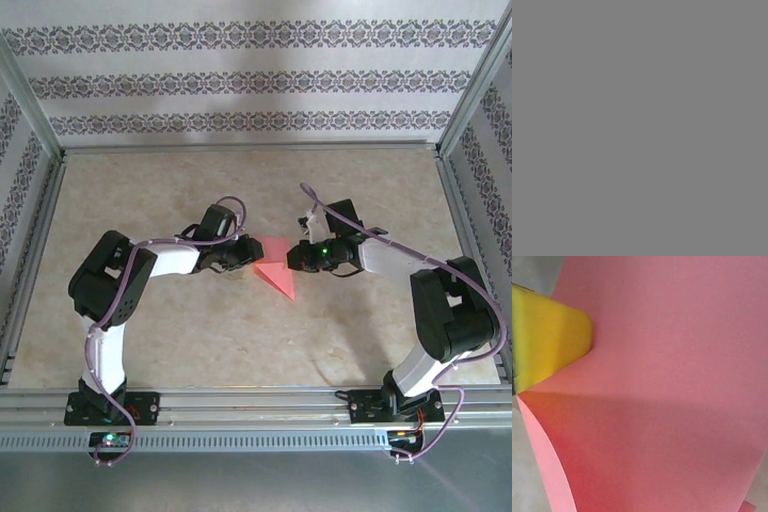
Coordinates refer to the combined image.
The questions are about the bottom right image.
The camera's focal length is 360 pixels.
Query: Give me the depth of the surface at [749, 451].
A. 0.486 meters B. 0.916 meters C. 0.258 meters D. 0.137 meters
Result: D
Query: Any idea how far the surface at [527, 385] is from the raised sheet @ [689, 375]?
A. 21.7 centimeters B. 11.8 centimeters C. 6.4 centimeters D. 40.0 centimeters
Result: C
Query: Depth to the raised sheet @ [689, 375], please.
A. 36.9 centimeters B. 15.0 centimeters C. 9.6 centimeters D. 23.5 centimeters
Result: B
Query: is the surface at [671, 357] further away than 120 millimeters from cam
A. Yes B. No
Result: A
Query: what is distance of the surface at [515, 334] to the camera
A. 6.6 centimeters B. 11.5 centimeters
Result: B
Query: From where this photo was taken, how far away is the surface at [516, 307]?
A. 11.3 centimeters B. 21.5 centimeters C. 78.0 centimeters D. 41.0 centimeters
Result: A
